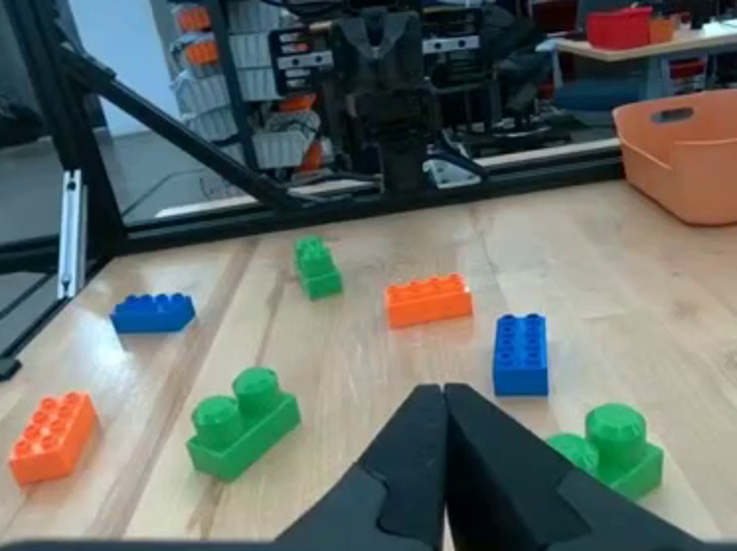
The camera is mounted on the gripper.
Rotate the picture 90 degrees clockwise: which edge, bottom or top, is the blue studded plastic brick located at (520,354) now closer to?
[A] bottom
[B] top
A
Should a rope on the orange rectangular bin located at (726,149) be pulled leftwards to centre it in the frame?
[A] yes
[B] no
A
Someone directly behind the camera, looking where it looks, wants to face the orange rectangular bin located at (726,149). Should they turn left or right?
[A] left
[B] right
B
